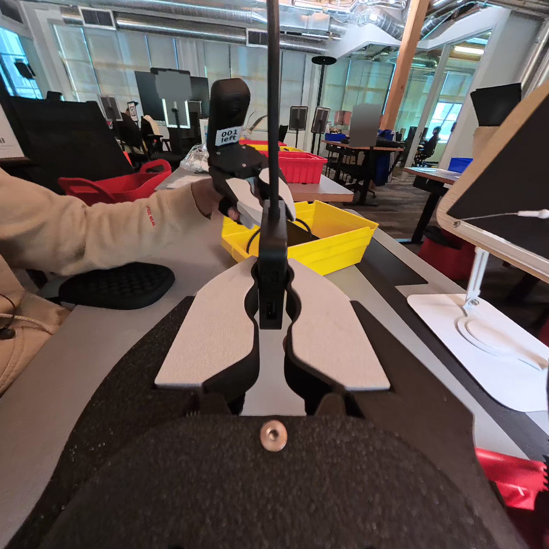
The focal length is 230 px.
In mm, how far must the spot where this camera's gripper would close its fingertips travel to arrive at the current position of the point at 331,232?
517

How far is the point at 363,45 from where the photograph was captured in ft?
15.013

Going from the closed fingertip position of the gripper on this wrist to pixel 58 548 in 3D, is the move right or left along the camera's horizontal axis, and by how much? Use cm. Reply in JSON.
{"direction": "left", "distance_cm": 3.3}

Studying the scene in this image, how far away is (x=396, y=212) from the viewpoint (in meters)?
3.375

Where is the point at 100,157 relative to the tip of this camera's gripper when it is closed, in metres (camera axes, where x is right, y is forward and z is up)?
(-0.795, 0.912, 0.527)

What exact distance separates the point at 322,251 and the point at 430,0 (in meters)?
5.210

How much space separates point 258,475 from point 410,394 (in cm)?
4.4

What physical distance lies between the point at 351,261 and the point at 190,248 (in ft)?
1.319

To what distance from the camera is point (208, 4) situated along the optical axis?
13.677 feet

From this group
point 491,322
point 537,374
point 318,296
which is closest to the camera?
point 318,296

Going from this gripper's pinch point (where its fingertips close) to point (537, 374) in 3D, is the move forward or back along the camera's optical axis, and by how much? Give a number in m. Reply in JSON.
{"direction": "forward", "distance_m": 0.178}

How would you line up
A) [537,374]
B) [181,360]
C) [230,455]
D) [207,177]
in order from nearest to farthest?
1. [230,455]
2. [181,360]
3. [537,374]
4. [207,177]

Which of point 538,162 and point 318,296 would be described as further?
point 538,162

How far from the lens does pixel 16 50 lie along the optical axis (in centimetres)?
423.7

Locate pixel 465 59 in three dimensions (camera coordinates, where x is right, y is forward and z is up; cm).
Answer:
(347.9, 418.6, 390.5)

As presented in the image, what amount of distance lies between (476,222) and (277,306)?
1.266 feet

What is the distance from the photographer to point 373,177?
353.8cm

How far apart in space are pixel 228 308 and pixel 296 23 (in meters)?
6.900

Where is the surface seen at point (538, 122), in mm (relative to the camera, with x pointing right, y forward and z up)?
(361, 315, 209)

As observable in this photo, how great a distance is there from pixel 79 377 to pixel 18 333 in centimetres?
12.5

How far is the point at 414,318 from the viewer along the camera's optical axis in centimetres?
41.3

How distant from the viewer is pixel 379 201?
3820 millimetres

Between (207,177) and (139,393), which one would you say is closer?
(139,393)

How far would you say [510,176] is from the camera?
325 millimetres

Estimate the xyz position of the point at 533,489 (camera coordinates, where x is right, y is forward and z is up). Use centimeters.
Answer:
(17.4, 15.4, -14.4)

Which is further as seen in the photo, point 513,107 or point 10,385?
point 513,107

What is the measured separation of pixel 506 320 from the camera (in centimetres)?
41.3
